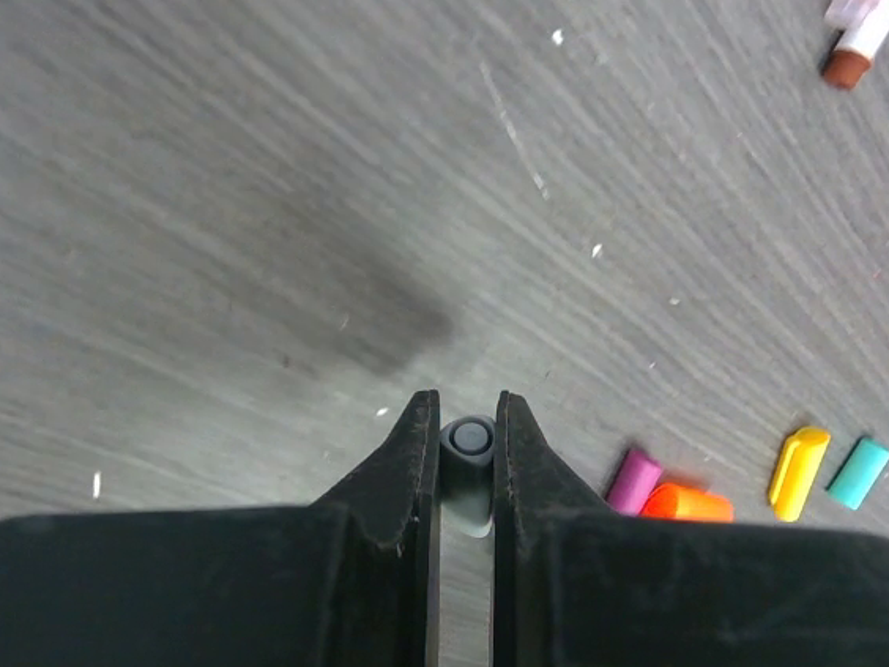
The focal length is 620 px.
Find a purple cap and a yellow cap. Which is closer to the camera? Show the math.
Purple cap: at (637, 476), depth ≈ 20.6 cm
Yellow cap: at (806, 445), depth ≈ 23.9 cm
Depths: 20.6 < 23.9
Closer: purple cap
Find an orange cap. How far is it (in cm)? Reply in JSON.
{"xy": [672, 500], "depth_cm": 21.8}
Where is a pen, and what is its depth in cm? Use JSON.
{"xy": [851, 59], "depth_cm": 16.7}
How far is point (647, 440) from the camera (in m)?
0.213
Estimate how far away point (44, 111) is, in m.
0.110
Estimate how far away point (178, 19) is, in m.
0.112
